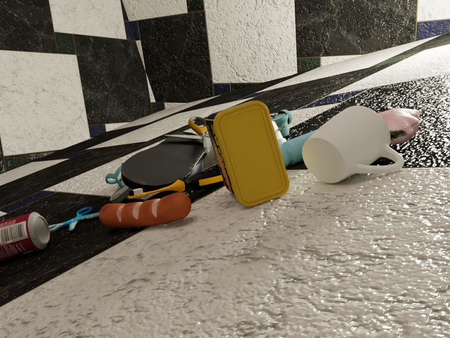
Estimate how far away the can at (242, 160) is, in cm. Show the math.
Edge pixels: (233, 106), (263, 203)
Real span ≈ 14.7 cm
Span in pixels = √((263 - 233)² + (203 - 106)²) = 102 px
Focal length ≈ 430 px
Depth = focal length × real span / span in pixels = 430 × 14.7 / 102 = 62.0 cm
